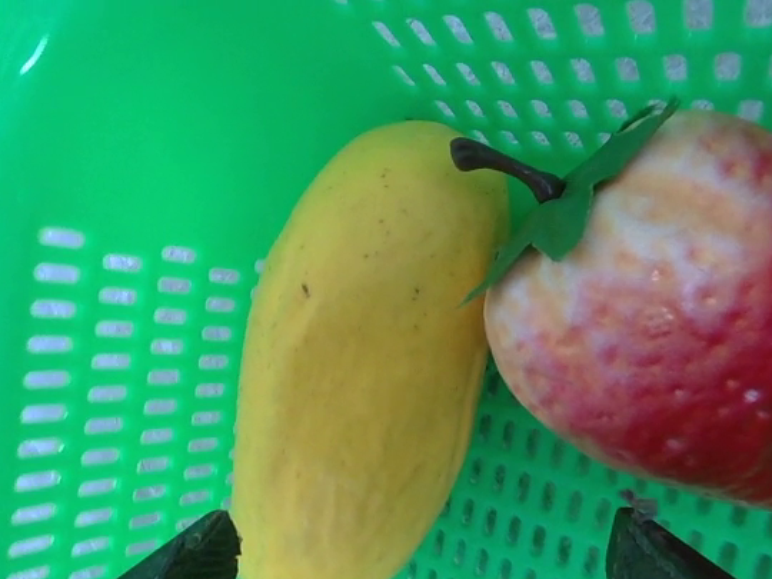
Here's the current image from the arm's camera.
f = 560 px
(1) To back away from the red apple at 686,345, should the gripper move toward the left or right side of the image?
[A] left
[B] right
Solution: [A] left
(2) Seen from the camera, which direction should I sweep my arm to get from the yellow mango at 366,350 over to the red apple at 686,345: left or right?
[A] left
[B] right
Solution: [B] right
